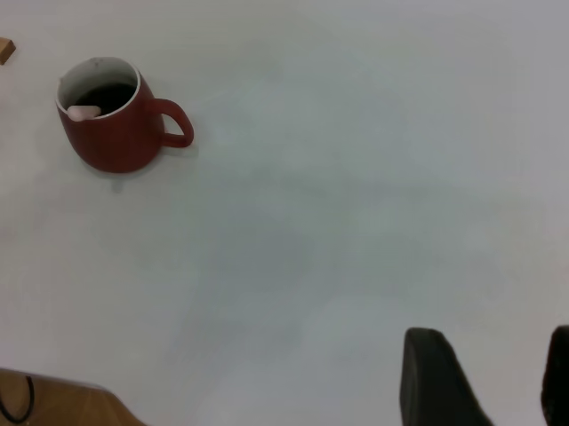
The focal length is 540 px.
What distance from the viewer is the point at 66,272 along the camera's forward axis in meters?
0.524

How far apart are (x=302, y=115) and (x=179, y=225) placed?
19.1cm

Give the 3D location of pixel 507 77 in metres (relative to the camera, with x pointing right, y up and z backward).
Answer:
(0.268, 0.165, -0.643)

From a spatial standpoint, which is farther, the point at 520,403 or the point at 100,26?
the point at 100,26

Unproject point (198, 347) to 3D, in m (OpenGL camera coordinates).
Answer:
(-0.073, -0.117, -0.487)

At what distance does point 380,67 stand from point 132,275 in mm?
377

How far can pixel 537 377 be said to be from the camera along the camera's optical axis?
47.4cm

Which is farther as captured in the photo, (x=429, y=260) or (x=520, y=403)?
(x=429, y=260)

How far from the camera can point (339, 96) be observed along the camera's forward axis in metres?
0.630

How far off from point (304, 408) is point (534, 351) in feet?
0.693

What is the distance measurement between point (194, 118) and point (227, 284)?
20.8 cm

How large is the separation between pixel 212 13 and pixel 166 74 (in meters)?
0.115

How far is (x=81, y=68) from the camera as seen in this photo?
1.770 ft

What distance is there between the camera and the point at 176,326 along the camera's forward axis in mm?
497

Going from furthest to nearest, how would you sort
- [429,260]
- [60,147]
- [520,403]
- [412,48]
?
[412,48]
[60,147]
[429,260]
[520,403]

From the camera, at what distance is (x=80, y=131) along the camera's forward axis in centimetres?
52.2

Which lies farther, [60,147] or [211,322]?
[60,147]

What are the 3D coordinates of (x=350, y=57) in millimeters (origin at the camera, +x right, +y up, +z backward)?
(86, 195, -660)

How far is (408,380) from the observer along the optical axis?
11.7 cm

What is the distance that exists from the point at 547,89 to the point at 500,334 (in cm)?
31.2

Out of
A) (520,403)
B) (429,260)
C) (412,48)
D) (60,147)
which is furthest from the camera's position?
(412,48)

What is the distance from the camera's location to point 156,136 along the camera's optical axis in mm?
566

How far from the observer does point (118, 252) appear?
53.4 cm
